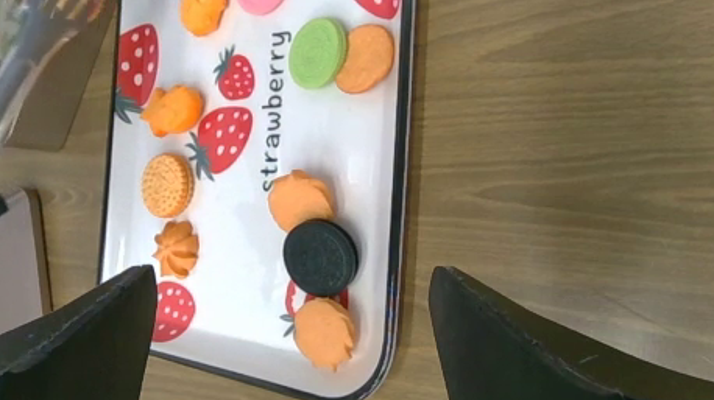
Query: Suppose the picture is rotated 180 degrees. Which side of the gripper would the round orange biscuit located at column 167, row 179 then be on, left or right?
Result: Right
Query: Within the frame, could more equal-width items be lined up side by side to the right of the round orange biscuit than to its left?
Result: Yes
